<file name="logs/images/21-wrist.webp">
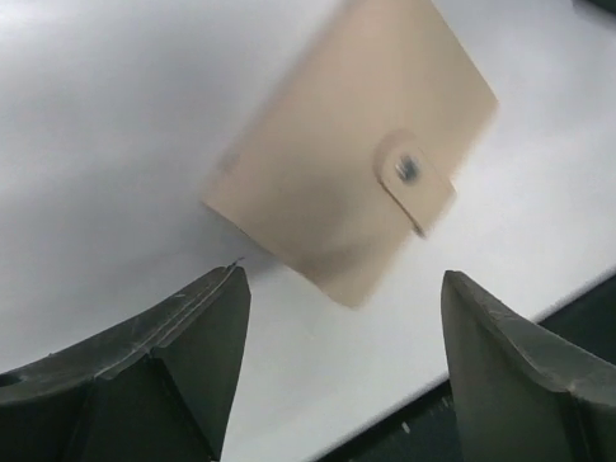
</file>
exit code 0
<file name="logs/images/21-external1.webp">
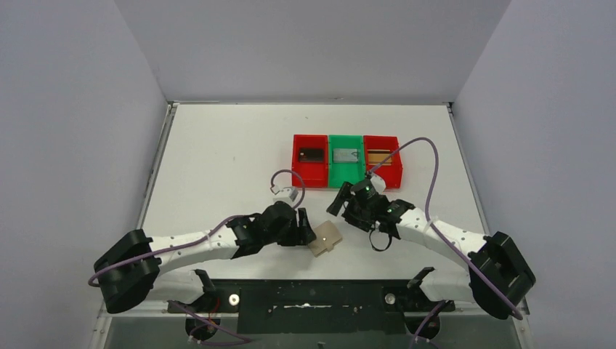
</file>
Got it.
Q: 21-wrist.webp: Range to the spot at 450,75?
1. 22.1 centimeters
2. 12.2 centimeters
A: 1
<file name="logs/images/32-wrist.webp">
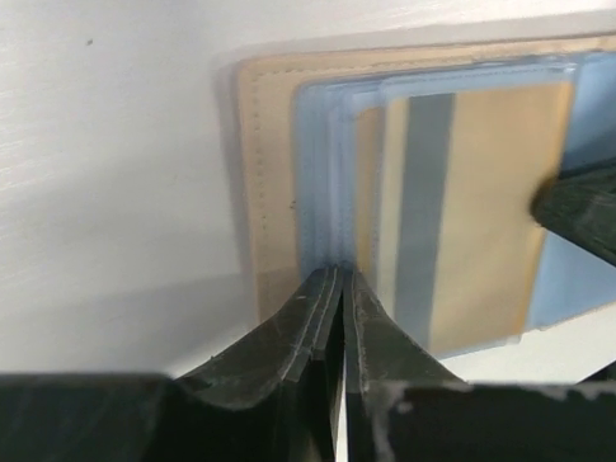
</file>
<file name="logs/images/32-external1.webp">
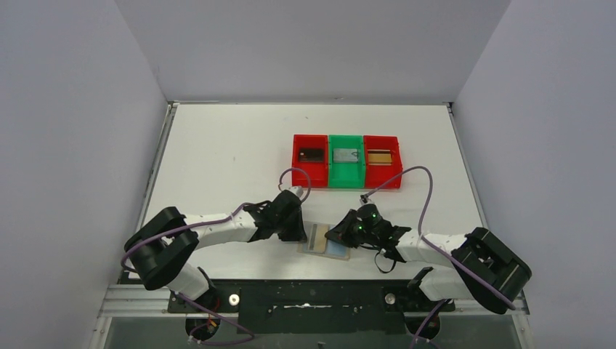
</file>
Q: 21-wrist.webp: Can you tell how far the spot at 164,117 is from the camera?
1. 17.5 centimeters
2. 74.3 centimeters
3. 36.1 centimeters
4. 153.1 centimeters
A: 1
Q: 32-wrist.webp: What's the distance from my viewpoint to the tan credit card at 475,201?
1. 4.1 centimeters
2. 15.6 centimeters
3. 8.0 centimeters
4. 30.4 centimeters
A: 2
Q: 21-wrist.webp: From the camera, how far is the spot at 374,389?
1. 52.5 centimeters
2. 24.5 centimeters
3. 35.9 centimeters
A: 2
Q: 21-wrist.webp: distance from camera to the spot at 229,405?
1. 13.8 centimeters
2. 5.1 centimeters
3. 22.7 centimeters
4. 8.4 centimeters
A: 1
